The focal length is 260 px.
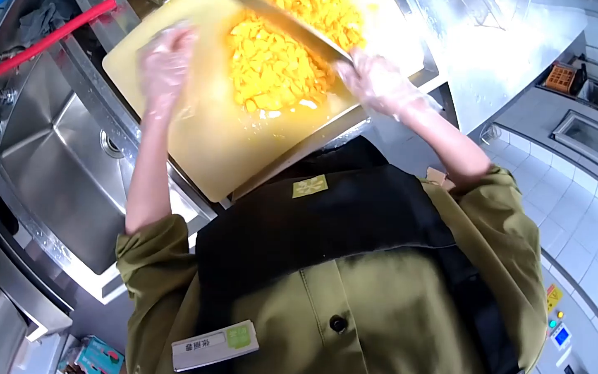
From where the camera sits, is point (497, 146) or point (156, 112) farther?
point (497, 146)

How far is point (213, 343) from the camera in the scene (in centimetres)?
15.5

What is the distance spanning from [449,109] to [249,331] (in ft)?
1.779

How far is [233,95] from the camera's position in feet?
1.186

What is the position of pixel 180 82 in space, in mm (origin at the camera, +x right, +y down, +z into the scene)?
(-136, -121, 256)

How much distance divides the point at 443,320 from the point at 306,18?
0.401 metres

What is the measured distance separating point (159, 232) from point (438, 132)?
374 millimetres

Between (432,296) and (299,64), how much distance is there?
1.080 ft

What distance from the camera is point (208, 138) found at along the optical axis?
0.379 m

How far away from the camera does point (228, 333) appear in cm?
16.2

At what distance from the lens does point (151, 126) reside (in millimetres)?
257

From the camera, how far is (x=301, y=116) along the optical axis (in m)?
0.399

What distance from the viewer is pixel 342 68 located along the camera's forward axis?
0.984ft

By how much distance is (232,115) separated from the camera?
37.2cm

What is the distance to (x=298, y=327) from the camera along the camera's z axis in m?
0.170

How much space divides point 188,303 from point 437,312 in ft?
0.664

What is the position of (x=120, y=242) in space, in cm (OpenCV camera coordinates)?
(-22.5, 7.1, 26.1)

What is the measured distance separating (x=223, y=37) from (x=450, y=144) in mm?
348

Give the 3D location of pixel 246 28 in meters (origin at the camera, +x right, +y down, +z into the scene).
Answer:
(-0.073, -0.228, 0.311)
